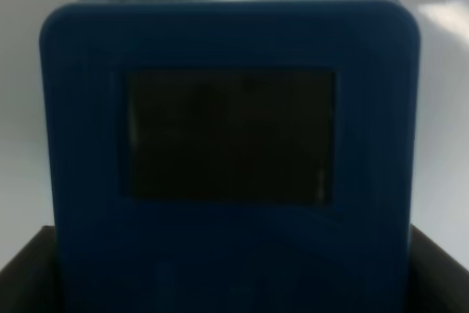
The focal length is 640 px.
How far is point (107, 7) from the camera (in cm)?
9.8
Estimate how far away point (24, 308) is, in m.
0.098
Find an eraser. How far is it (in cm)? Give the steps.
Location: (229, 188)
Edge pixels: (52, 178), (411, 178)
Span in pixels = 411 - 52 = 359 px
Actual span ~ 5.7 cm
Distance from the camera = focal length * actual span / span in pixels = 640 * 5.7 / 359 = 10.2 cm
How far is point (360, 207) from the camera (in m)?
0.102
